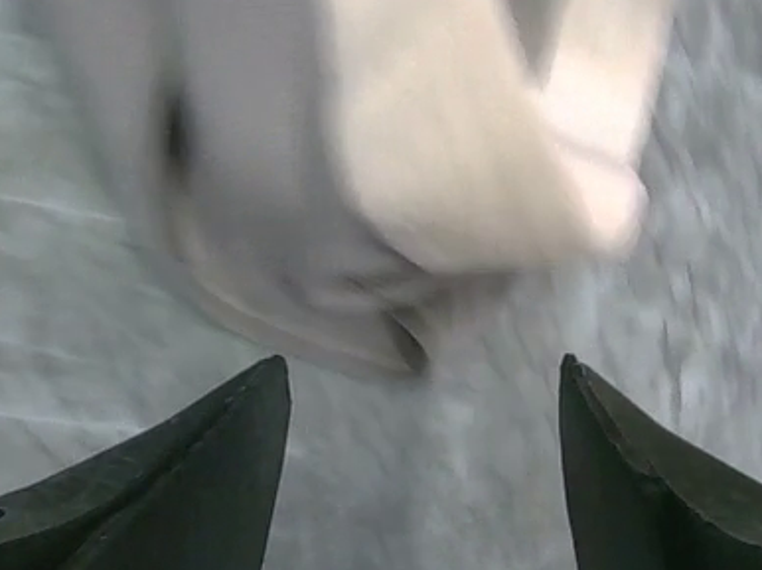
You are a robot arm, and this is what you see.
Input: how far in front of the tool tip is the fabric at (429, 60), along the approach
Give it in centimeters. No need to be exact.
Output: 3 centimeters
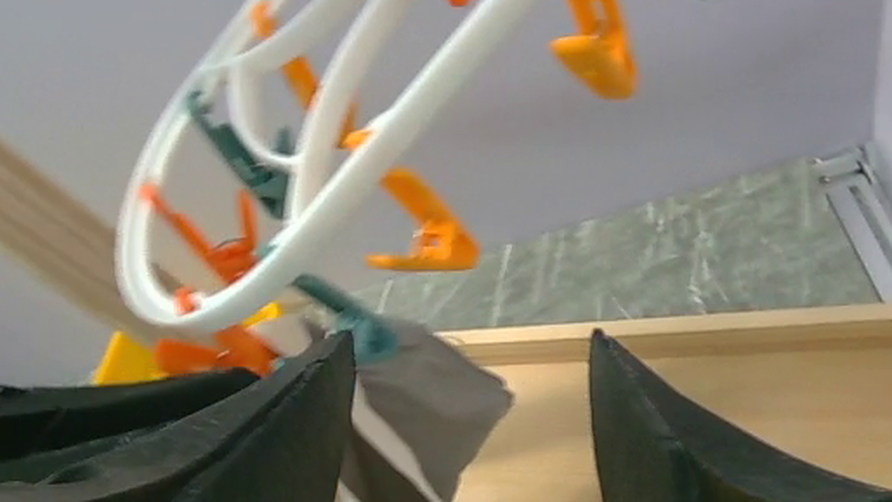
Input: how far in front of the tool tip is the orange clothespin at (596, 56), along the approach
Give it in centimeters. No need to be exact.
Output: 10 centimeters
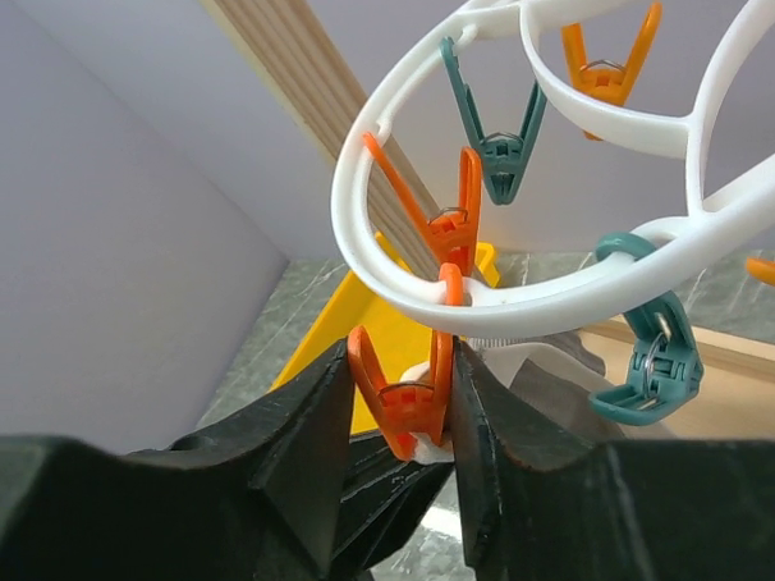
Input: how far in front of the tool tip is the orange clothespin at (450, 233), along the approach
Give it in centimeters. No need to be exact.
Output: 4 centimeters
